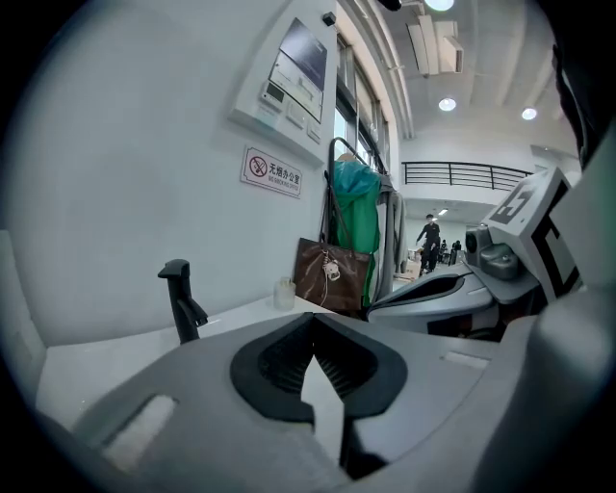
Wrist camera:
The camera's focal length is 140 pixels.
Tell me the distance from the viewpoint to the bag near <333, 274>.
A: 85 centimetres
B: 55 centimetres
B
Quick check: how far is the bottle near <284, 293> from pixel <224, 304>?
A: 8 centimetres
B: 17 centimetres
B
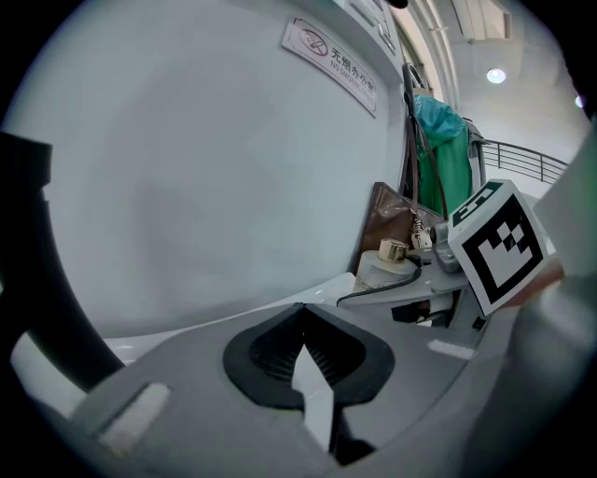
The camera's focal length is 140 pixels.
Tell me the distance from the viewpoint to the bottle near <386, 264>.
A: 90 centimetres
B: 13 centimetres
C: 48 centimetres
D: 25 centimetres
B
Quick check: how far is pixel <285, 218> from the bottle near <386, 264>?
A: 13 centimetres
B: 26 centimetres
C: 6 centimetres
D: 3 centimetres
A
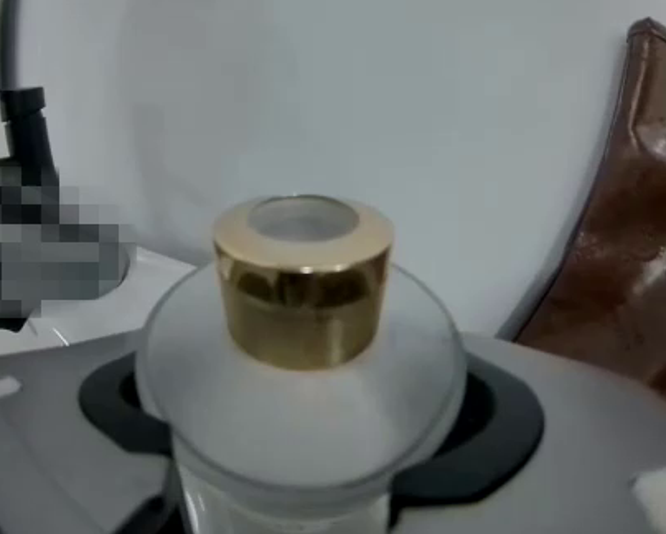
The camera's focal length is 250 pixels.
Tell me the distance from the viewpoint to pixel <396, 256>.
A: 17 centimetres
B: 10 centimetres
A
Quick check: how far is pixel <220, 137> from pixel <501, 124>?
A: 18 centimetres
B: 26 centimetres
A
